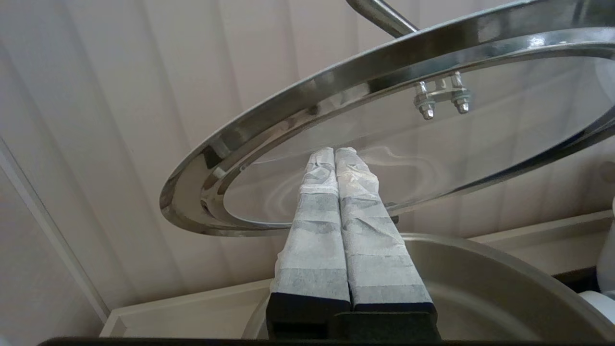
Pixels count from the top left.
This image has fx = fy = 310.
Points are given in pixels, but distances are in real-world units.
- What distance separates the spot at pixel (541, 292) from the spot at pixel (493, 291)? No need to be exact.
- 5 cm.
- I'm trying to tell which is farther from the camera, the spot at pixel (541, 292) or the spot at pixel (212, 330).
- The spot at pixel (212, 330).
- Say the depth of the spot at pixel (493, 291). No need to be exact.
- 34 cm.
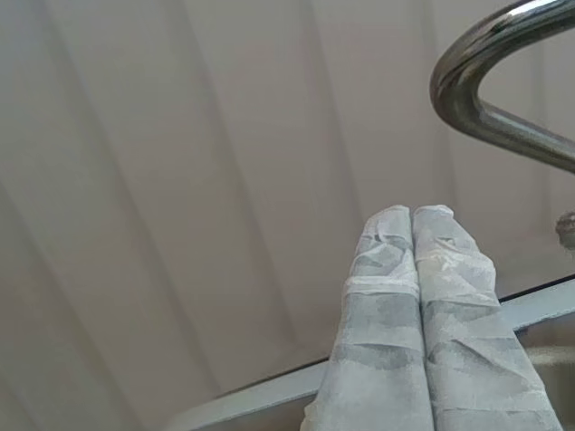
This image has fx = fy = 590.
- What distance separates the spot at pixel (340, 77) from the spot at pixel (60, 312)? No need to be exact.
- 26 cm.
- Say the depth of the spot at pixel (203, 45). No need to be exact.
- 36 cm.
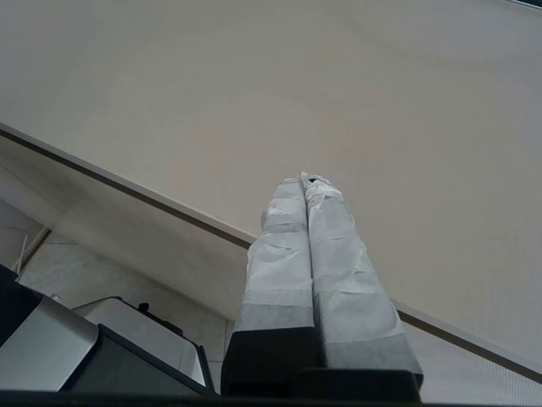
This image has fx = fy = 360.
- What distance separates the spot at pixel (126, 173) from the spot at pixel (493, 17)? No need to be exact.
- 30 cm.
- Say the depth of the spot at pixel (252, 144). No need to be exact.
- 24 cm.
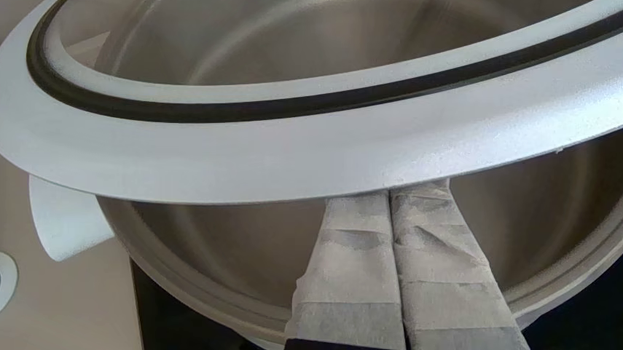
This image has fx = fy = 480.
- What distance separates the spot at pixel (103, 261) from the spot at pixel (7, 290)? No need to be exact.
- 7 cm.
- Say the depth of the spot at pixel (22, 253). No need to be exact.
- 38 cm.
